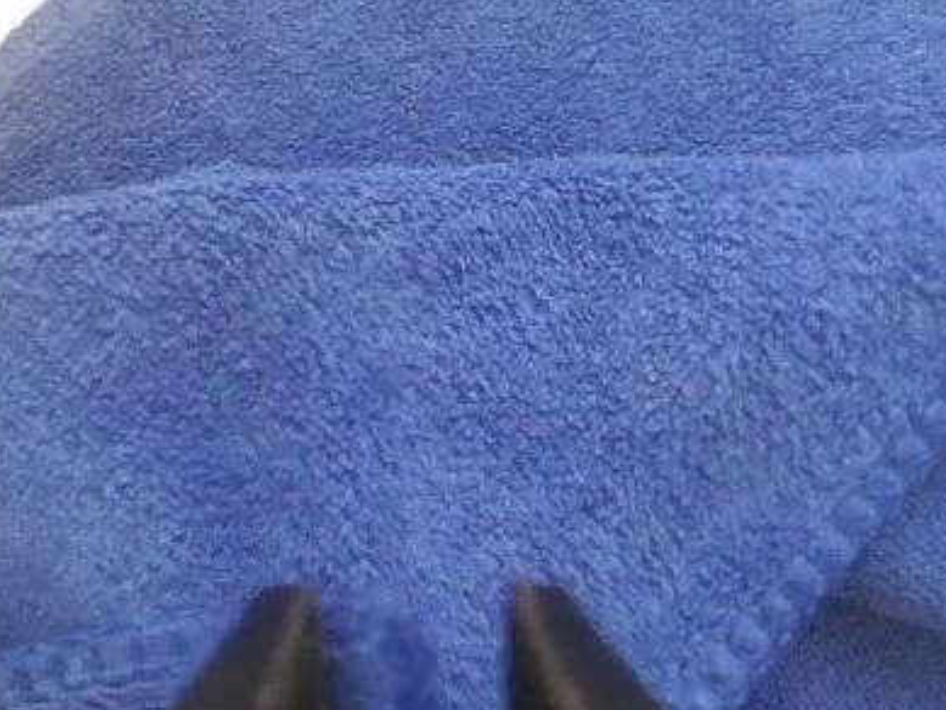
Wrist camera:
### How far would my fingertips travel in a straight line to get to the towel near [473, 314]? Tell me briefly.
Approximately 4.2 cm.

